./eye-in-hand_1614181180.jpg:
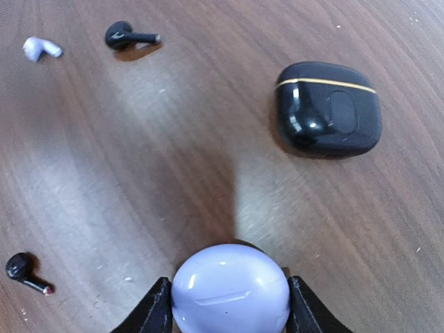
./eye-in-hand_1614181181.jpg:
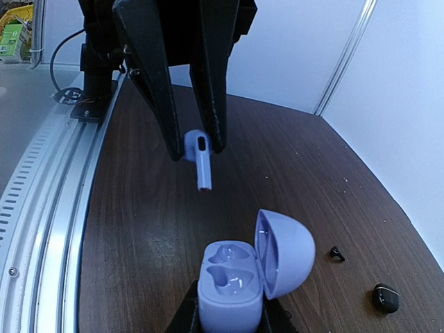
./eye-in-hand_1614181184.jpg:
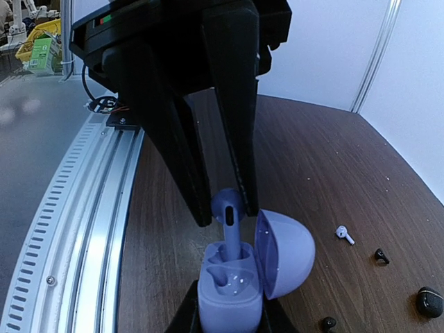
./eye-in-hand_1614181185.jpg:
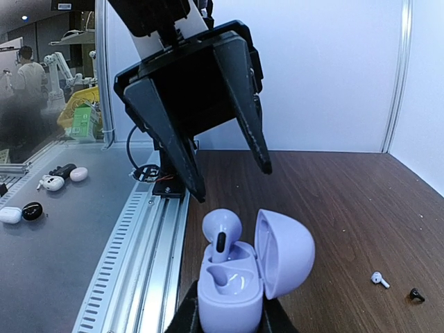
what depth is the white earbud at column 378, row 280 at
0.272m.
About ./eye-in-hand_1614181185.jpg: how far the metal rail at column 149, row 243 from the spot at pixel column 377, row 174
0.622m.
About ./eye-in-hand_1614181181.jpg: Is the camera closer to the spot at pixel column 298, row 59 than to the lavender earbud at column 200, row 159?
No.
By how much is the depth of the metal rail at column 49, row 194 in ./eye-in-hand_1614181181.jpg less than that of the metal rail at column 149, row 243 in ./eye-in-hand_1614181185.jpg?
0.109m.
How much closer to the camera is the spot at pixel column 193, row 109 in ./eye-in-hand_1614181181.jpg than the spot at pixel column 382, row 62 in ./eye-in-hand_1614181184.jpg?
0.114m.
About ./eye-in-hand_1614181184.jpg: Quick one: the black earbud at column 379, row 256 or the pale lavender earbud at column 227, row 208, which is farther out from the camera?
The black earbud.
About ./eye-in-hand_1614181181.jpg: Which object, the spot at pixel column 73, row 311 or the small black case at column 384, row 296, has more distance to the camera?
The small black case at column 384, row 296.
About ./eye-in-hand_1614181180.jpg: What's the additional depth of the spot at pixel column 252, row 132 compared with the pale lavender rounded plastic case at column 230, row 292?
0.035m.
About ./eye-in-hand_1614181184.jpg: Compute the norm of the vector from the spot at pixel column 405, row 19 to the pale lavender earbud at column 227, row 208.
0.908m.
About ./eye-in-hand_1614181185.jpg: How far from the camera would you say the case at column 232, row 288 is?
0.069m.
